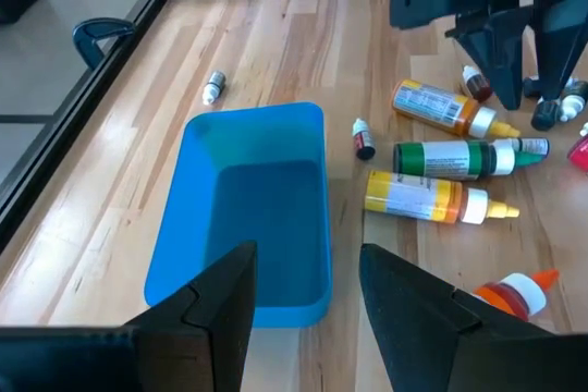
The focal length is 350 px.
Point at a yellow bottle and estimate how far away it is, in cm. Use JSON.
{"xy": [441, 108], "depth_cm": 34.0}
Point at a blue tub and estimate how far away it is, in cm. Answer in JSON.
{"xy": [248, 191], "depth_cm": 35.0}
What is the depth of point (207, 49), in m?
0.51
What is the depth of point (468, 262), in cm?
27.7
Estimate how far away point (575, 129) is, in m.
0.33
